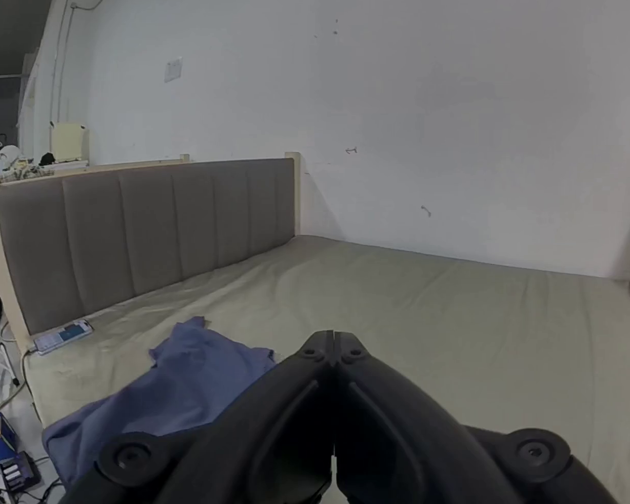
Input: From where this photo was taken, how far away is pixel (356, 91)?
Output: 42.5 in
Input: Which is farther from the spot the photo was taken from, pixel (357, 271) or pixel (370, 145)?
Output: Pixel (370, 145)
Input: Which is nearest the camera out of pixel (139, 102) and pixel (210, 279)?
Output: Pixel (210, 279)
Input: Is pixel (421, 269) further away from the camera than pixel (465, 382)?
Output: Yes
